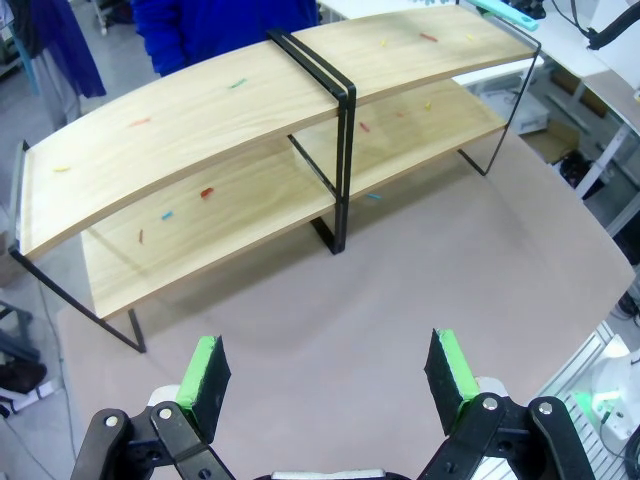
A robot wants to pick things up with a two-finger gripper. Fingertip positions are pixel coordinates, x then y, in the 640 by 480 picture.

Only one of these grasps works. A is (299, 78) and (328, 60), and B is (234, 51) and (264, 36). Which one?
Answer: A

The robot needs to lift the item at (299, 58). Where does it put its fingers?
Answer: [[279, 64], [341, 66]]

